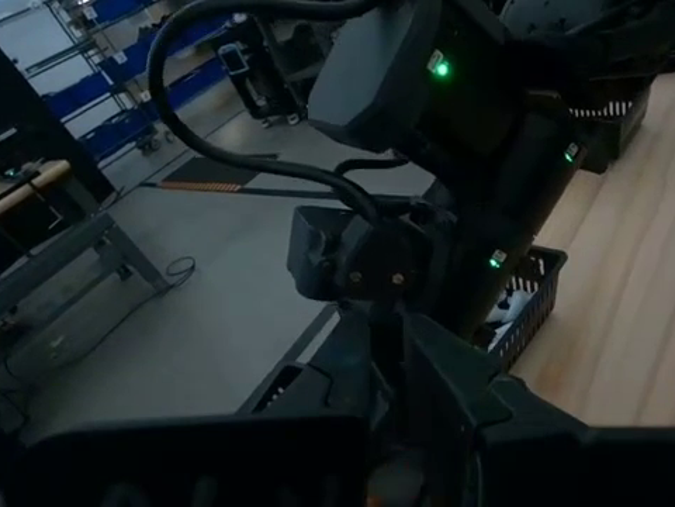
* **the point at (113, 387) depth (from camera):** 209 centimetres.
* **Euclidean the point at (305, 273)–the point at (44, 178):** 239 centimetres.
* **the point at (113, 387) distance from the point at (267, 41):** 281 centimetres.
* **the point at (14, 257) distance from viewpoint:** 247 centimetres.
